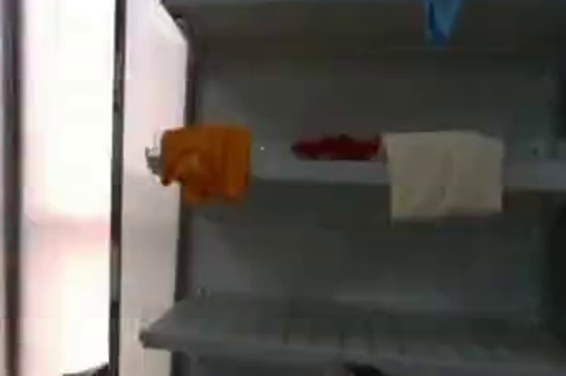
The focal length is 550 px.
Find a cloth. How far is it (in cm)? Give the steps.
Location: (444, 165)
Edges: (390, 177), (502, 171)
Size in the image = √((502 - 390)² + (177 - 171)²) = 112 px
Real size ≈ 19.2 cm
Depth = focal length · real size / size in the image = 550 · 19.2 / 112 = 94.3 cm
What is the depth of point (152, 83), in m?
1.705
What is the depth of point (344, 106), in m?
1.393
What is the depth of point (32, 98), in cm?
183.1
